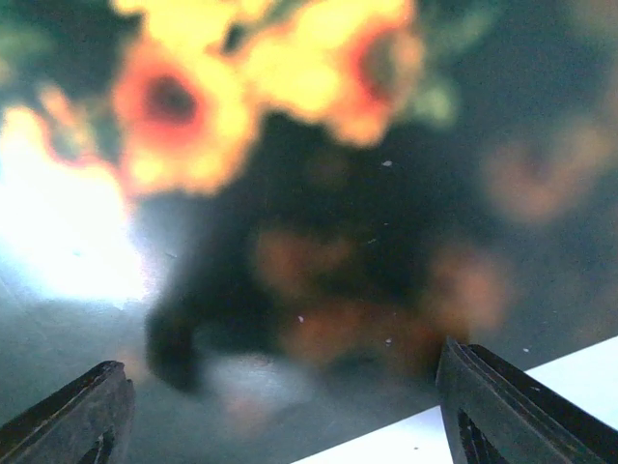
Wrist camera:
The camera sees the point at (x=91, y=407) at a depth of 2.9 inches.
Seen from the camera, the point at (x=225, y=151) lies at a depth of 3.6 inches.
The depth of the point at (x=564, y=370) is 4.0 inches.
